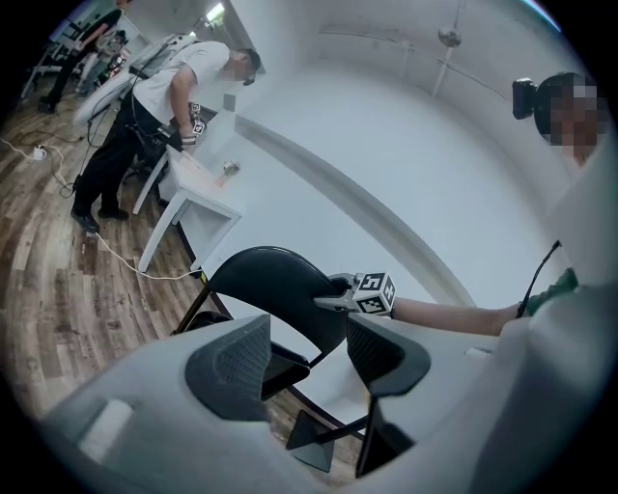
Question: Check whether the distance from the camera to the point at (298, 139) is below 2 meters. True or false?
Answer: True

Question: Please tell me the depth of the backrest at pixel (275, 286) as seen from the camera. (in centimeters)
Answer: 34.6 centimeters

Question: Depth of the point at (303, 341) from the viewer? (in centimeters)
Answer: 95.0 centimeters

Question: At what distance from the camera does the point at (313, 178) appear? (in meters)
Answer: 1.119 meters

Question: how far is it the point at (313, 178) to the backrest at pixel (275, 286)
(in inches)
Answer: 39.7 inches

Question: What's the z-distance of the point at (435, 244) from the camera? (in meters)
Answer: 0.729 meters

